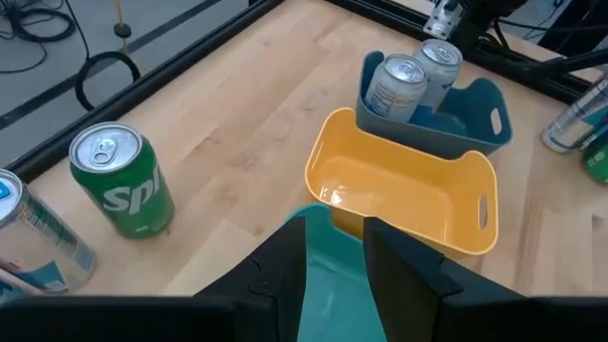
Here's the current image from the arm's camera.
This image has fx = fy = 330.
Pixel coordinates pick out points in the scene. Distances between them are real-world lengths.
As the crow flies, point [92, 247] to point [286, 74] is 378 mm.
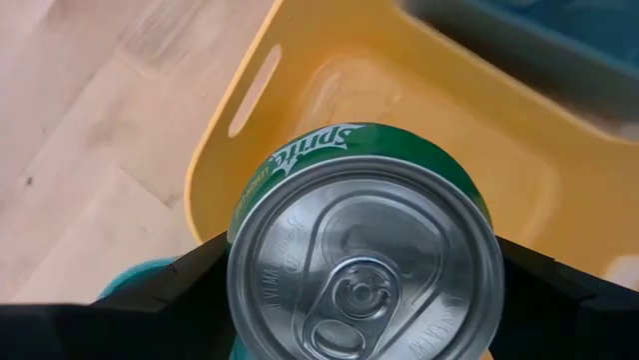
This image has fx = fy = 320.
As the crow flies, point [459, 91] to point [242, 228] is 175 mm.
